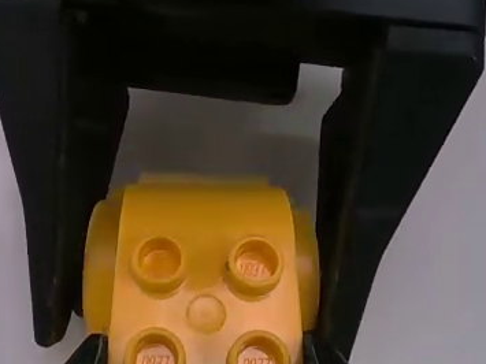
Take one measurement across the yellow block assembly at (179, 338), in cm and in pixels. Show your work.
Physical size ≈ 3.1 cm
Edges: (108, 338), (301, 338)
Size in the image = 301 − 108 = 193 px
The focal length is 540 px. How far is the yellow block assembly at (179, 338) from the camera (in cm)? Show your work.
Distance from the camera = focal length × physical size ÷ size in the image = 540 × 3.1 ÷ 193 = 8.7 cm
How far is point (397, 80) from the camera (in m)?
0.10
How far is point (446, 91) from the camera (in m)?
0.10
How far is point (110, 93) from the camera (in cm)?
13.9
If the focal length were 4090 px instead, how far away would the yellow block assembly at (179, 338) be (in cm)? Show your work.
Distance from the camera = focal length × physical size ÷ size in the image = 4090 × 3.1 ÷ 193 = 65.7 cm
